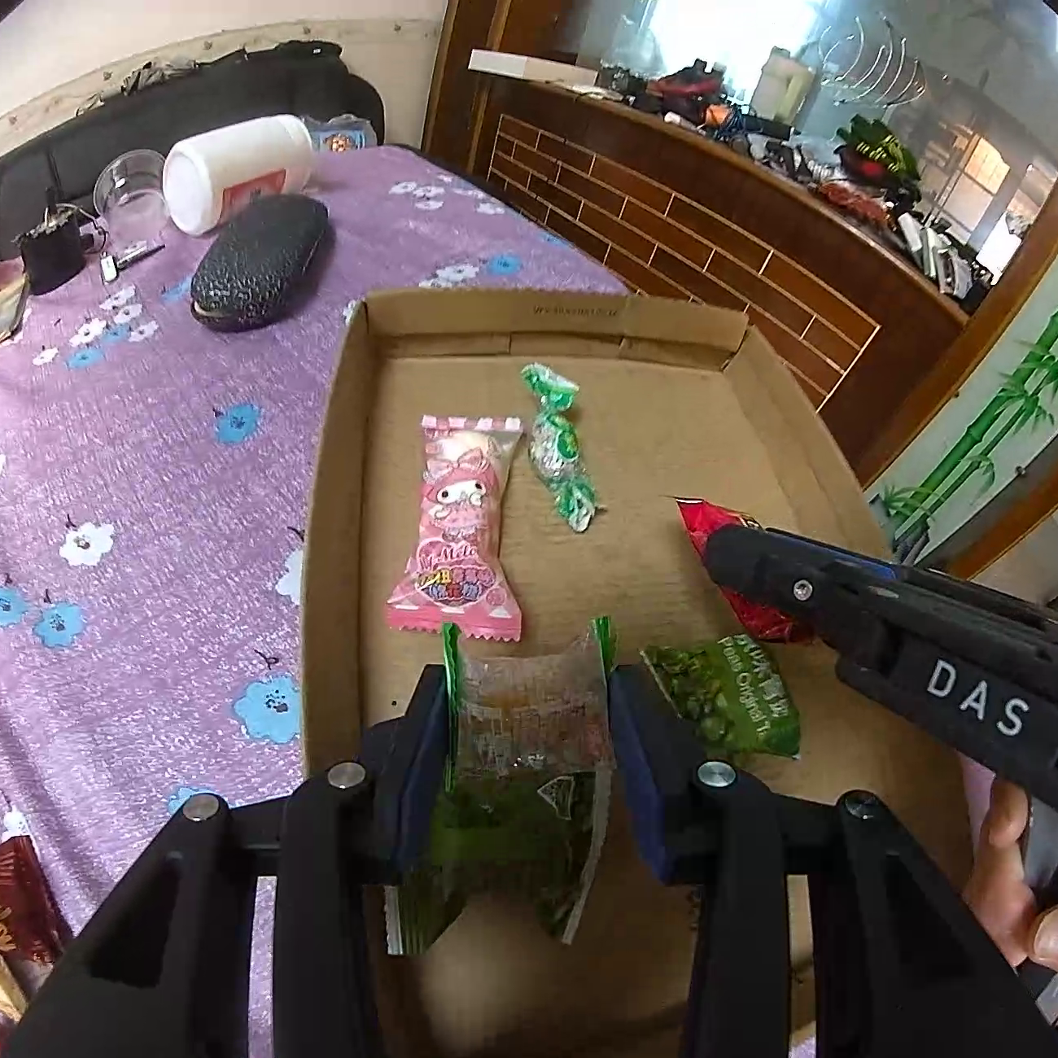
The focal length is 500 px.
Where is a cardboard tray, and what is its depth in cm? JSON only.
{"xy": [698, 440], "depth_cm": 23.2}
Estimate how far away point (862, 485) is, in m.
0.736
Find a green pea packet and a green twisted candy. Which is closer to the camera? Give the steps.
Green pea packet: at (731, 701), depth ≈ 13.3 cm
Green twisted candy: at (560, 456), depth ≈ 18.6 cm
Compare the depths: 13.3 < 18.6
Closer: green pea packet
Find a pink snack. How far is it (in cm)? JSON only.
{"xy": [462, 522], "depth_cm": 15.7}
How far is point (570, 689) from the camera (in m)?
0.123
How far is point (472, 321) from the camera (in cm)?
21.8
